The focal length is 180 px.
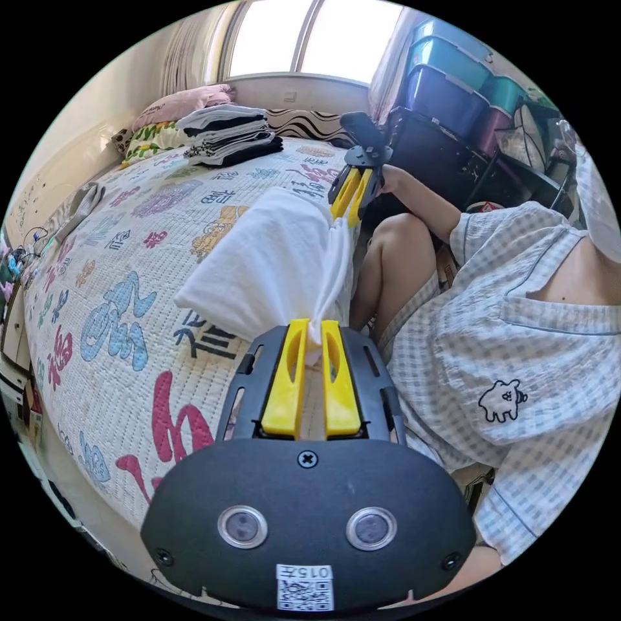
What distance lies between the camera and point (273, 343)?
9.9 cm

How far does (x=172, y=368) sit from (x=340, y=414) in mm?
192

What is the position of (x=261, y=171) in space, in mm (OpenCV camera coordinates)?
(-155, -434, 427)

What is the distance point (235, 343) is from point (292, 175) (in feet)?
1.676

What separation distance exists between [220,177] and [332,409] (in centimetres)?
59.9

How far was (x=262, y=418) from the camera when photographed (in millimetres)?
63

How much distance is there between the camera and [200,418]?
0.136 metres

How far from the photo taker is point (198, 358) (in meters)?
0.171

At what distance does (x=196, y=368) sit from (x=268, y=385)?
138 mm

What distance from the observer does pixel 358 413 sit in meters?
0.066

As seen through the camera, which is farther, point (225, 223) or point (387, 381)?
point (225, 223)

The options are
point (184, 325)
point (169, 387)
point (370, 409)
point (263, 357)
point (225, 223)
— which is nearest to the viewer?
point (370, 409)

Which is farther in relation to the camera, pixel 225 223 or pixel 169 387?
pixel 225 223

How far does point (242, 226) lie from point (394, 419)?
0.238m

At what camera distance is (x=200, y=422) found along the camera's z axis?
133 millimetres

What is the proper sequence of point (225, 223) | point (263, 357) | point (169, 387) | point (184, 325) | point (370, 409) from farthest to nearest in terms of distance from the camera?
point (225, 223) > point (184, 325) > point (169, 387) > point (263, 357) > point (370, 409)

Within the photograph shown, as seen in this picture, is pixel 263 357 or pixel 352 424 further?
pixel 263 357

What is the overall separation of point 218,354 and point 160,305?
122 mm

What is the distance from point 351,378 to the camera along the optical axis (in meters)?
0.081

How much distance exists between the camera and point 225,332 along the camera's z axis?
191 millimetres

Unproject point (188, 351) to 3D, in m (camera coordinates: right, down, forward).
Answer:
(-0.140, 0.039, 0.173)

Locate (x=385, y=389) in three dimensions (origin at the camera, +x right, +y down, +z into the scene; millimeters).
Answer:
(33, 32, 74)

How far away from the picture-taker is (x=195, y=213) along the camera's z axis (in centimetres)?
29.2
